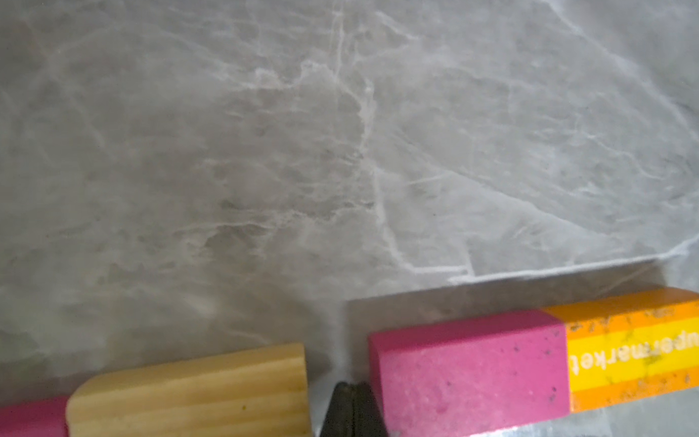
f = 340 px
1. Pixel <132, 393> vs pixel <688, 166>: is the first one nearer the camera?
Yes.
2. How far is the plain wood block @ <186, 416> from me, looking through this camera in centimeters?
9.0 centimetres.
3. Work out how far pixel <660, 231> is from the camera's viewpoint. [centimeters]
12.9 centimetres.
